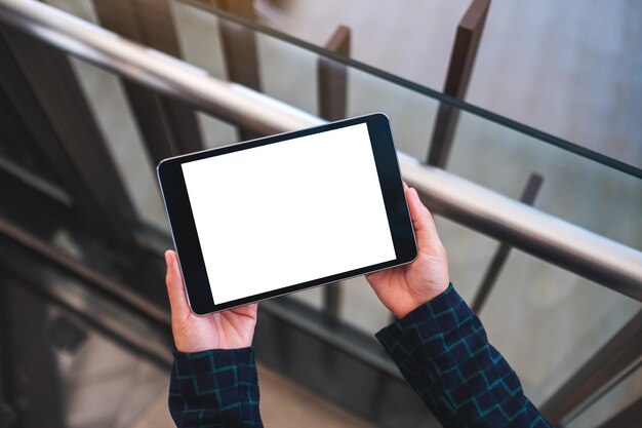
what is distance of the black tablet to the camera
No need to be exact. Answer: The camera is separated from the black tablet by 73cm.
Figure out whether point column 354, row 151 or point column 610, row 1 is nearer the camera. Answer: Checking point column 610, row 1 against point column 354, row 151, the one with less depth is point column 354, row 151.
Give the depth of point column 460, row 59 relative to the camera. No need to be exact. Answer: Point column 460, row 59 appears at a camera distance of 75cm.
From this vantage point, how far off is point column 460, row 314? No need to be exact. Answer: Point column 460, row 314 has a depth from the camera of 70cm.
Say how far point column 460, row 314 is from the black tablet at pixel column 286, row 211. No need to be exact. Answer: The estimated distance from the black tablet at pixel column 286, row 211 to point column 460, row 314 is 17cm.
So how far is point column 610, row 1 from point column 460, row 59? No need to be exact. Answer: The straight-line distance between point column 610, row 1 and point column 460, row 59 is 42cm.
